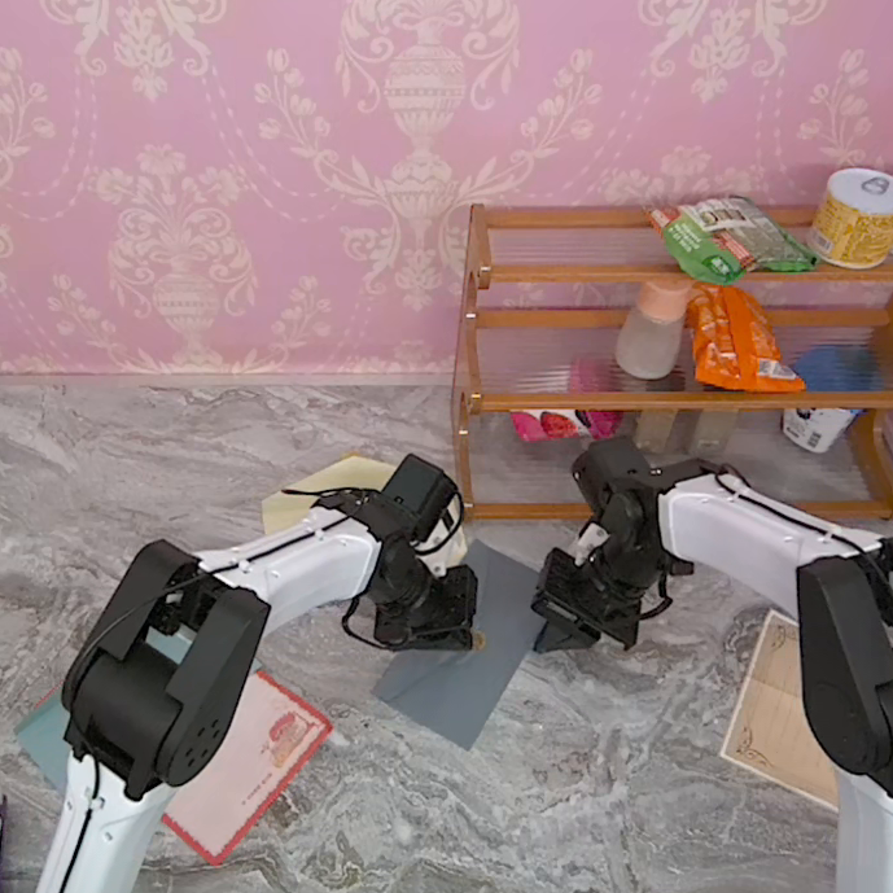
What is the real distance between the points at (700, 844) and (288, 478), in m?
0.57
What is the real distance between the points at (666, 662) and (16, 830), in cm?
64.8
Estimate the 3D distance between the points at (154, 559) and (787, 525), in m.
0.41
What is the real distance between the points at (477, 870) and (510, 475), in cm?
45.6
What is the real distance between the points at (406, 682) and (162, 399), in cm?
49.0
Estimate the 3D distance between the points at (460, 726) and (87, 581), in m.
0.43
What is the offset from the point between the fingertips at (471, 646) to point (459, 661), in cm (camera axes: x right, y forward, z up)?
-1.3, -1.0, -1.4
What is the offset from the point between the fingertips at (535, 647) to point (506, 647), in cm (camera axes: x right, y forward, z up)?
-2.8, 1.5, -0.3
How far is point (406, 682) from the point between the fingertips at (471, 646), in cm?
7.8
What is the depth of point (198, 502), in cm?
111.1
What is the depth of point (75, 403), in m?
1.21
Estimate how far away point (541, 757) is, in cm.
91.9
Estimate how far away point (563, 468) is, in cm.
114.1
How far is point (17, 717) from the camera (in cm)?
94.5
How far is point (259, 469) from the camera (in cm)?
114.0
